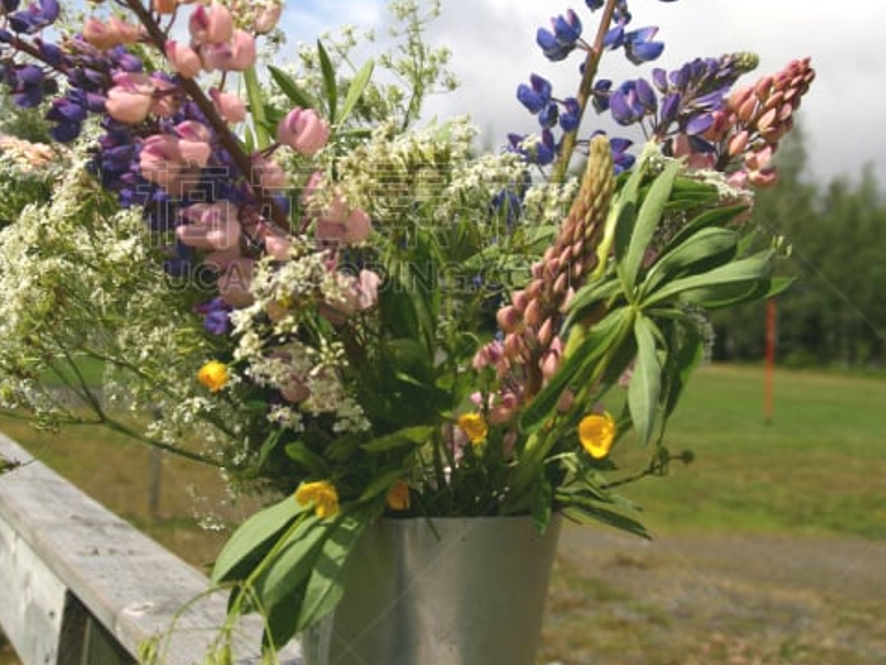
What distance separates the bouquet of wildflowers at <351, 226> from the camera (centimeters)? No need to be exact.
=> 110 centimeters.
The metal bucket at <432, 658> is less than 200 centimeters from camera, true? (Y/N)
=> Y.
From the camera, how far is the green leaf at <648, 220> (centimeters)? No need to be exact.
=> 110 centimeters.
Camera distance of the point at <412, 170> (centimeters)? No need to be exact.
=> 112 centimeters.
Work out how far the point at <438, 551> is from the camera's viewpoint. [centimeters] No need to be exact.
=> 114 centimeters.
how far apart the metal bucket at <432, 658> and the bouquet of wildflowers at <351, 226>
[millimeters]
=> 282 millimeters.
